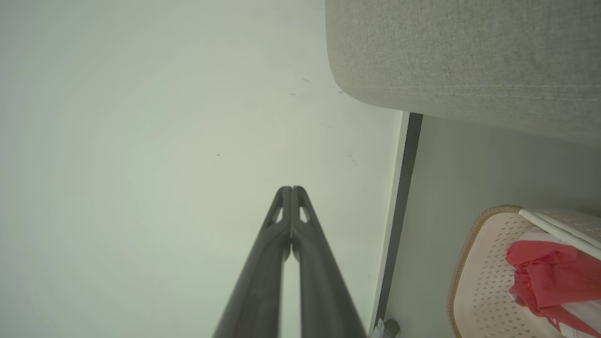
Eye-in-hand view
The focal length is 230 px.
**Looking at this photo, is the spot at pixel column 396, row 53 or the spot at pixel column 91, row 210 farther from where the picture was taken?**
The spot at pixel column 91, row 210 is the farther one.

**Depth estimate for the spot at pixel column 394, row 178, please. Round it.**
I'd say 73 cm.

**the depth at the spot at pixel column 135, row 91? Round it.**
54 cm, roughly.

